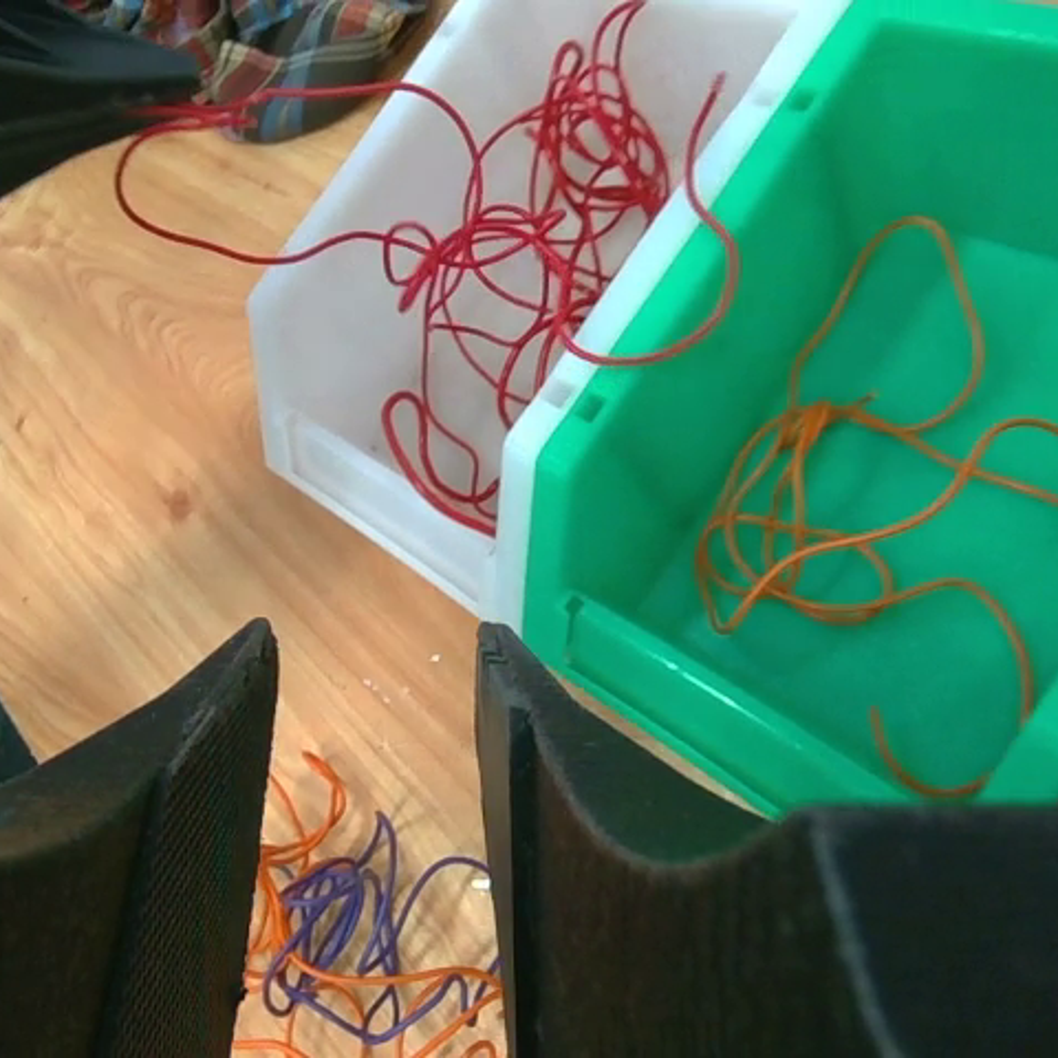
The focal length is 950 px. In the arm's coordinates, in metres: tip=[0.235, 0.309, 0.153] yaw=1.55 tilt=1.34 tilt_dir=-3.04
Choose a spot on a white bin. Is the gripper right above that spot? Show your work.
White bin: at (331, 331)
Spot straight below the gripper: (634, 787)
Offset right in the image ≈ -0.072 m
Offset up in the image ≈ 0.145 m
Image right, in the arm's axes = (cos(yaw), sin(yaw)) = (cos(1.55), sin(1.55)) = (0.021, 1.000)
Image up, in the arm's axes = (-sin(yaw), cos(yaw)) = (-1.000, 0.021)
Move = offset right × image right + offset up × image up = -0.072 × (0.021, 1.000) + 0.145 × (-1.000, 0.021) = (-0.147, -0.069) m
Goal = tip + move = (0.235, 0.309) + (-0.147, -0.069) = (0.088, 0.240) m
Distance to move = √((-0.147)² + (-0.069)²) = 0.162 m
Lined up (within 0.02 m)? 0.162 ≥ 0.02, so no
